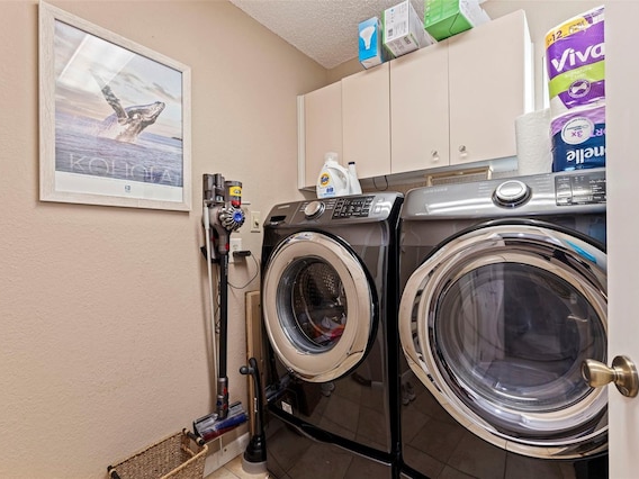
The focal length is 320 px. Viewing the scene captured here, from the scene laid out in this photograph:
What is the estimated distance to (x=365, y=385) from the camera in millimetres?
1134

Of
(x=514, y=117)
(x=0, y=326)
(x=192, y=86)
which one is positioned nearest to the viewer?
(x=0, y=326)

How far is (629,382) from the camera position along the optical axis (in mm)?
462

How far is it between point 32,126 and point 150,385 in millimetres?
1088

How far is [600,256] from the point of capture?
72 cm

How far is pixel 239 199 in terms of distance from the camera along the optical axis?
1.60 meters

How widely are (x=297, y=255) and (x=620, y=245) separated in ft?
3.32

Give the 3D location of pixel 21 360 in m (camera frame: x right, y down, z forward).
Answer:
(-0.99, 0.40, 1.11)

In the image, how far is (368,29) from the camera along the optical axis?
1.74 meters

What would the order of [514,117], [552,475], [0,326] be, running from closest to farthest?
[552,475] < [0,326] < [514,117]

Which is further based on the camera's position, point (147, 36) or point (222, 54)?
point (222, 54)

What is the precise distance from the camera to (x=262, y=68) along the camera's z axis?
1918mm

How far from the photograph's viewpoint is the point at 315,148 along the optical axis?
2071mm

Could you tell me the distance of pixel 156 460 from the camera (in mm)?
1404

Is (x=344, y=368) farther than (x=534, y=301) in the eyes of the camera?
Yes

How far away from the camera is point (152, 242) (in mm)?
1429

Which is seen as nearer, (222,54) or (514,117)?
(514,117)

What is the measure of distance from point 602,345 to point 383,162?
129 centimetres

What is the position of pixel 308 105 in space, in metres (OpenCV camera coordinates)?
(-0.06, -0.89, 2.11)

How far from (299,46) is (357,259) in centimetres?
168

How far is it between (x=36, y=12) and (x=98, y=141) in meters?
0.44

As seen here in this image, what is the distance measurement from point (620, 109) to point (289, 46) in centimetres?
202

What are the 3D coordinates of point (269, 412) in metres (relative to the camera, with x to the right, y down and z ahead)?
(-0.23, 0.80, 1.49)
